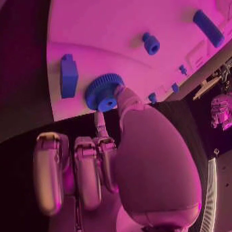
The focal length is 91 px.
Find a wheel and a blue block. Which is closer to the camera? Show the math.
Wheel: at (105, 91), depth: about 11.3 cm
Blue block: at (68, 76), depth: about 5.6 cm
Comparison: 5.6 < 11.3
Answer: blue block
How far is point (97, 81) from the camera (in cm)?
10.1
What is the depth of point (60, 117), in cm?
11.9
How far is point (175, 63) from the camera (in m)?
0.146
